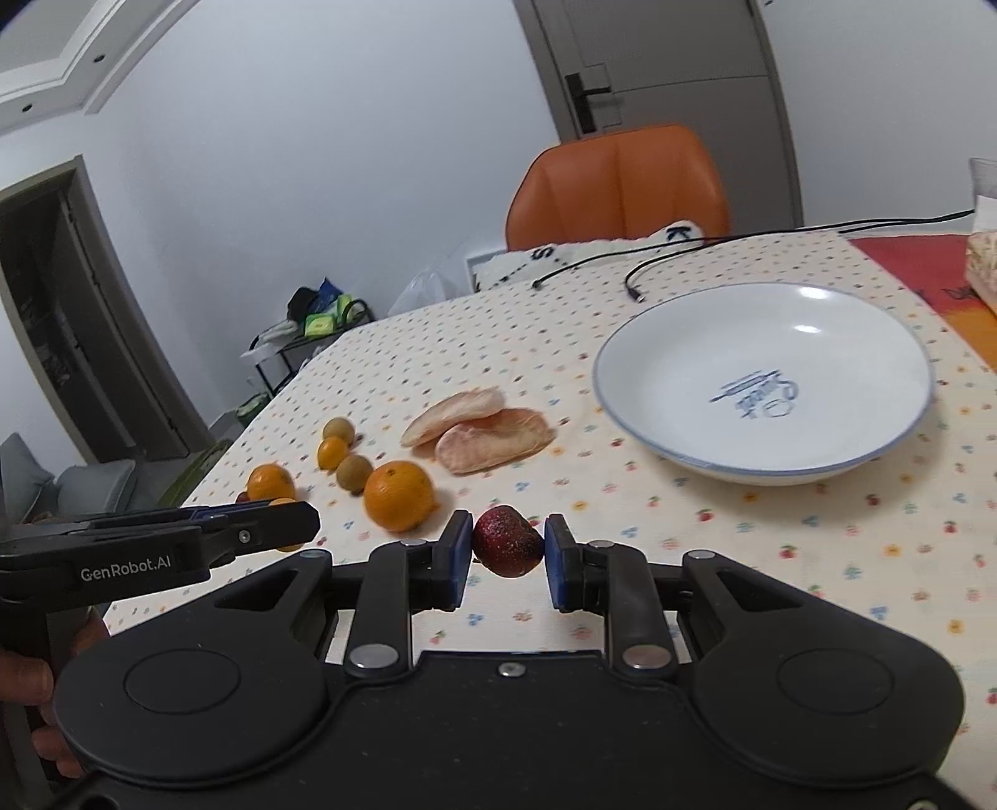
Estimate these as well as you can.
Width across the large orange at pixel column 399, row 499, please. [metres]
0.041m.
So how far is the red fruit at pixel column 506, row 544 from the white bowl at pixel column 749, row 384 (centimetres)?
21.8cm.
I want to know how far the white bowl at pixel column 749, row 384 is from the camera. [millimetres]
272mm.
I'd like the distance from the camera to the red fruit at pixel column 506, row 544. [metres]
0.128m.
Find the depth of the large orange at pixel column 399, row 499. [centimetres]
24.9cm.
